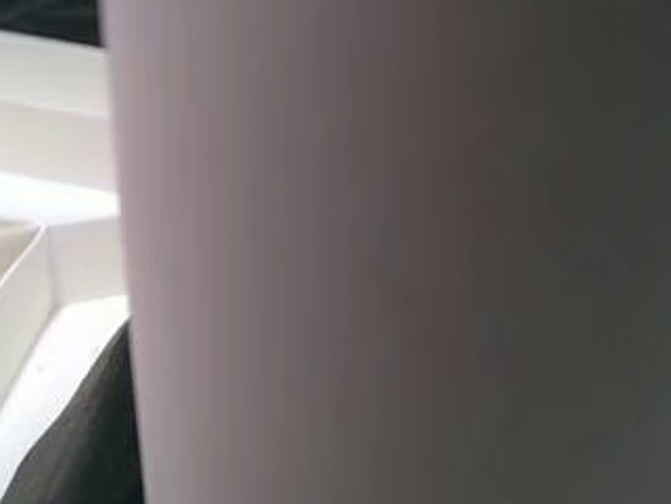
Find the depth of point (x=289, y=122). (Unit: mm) ~46 mm.
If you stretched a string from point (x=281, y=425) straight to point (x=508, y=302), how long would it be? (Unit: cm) ~1.7 cm.
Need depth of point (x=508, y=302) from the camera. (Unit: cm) ~4.8 cm.
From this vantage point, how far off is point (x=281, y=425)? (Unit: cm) ~5.5 cm.
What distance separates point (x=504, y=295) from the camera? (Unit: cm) ~4.8 cm.
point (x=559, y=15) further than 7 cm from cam Nope.
